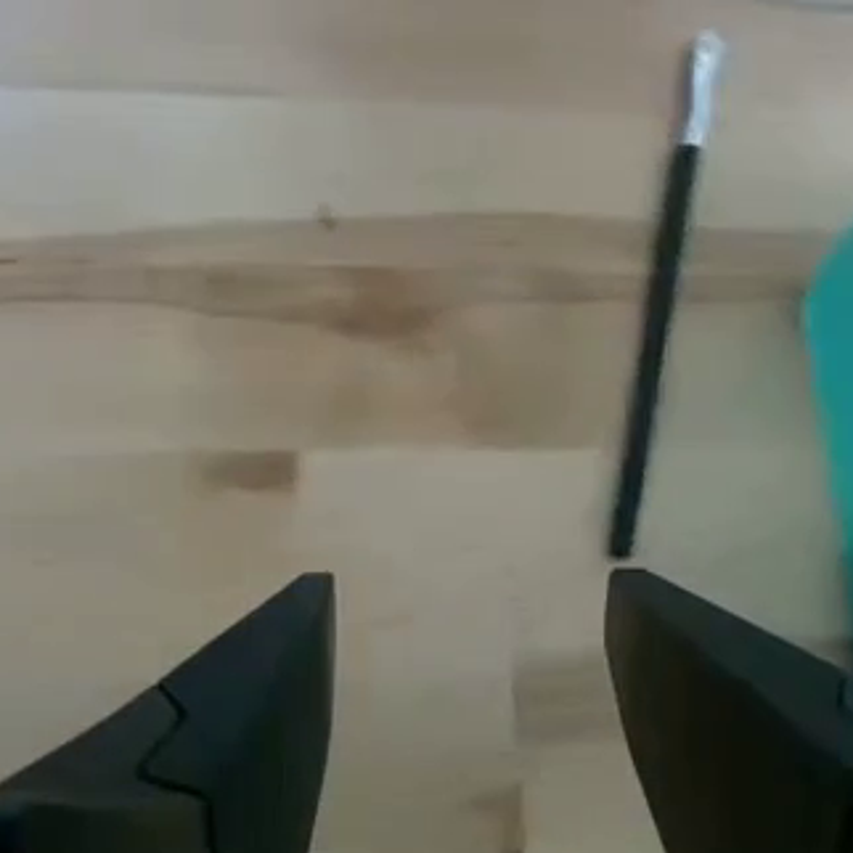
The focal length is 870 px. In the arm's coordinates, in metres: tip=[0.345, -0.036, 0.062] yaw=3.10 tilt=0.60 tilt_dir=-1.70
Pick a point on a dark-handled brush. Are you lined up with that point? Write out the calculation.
Dark-handled brush: at (711, 51)
Where the gripper would land if it went straight down: (436, 645)
Error right in the image ≈ 0.075 m
Error up in the image ≈ 0.154 m
Image right, in the arm's axes = (cos(yaw), sin(yaw)) = (cos(3.10), sin(3.10)) = (-0.999, 0.042)
Image up, in the arm's axes = (-sin(yaw), cos(yaw)) = (-0.042, -0.999)
Move = error right × image right + error up × image up = 0.075 × (-0.999, 0.042) + 0.154 × (-0.042, -0.999) = (-0.081, -0.151) m
New position = tip + move = (0.345, -0.036) + (-0.081, -0.151) = (0.264, -0.187) m
Length of the move = √((-0.081)² + (-0.151)²) = 0.171 m
Lined up (within 0.02 m)? 0.171 ≥ 0.02, so no
